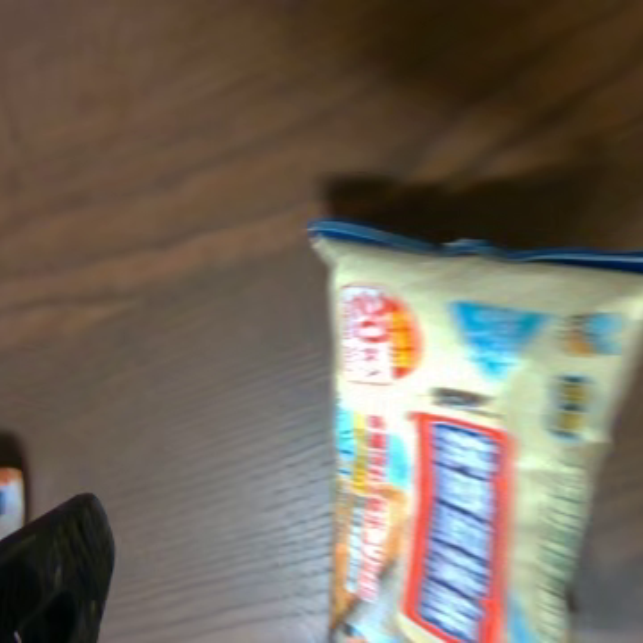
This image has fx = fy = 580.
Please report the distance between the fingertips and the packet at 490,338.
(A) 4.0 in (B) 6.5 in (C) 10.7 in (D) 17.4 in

A

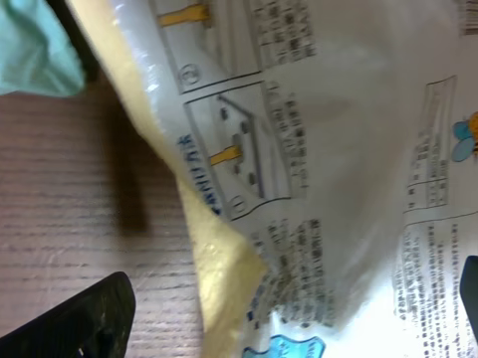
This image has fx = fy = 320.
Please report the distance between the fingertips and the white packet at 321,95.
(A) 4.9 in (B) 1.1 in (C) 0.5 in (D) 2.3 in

D

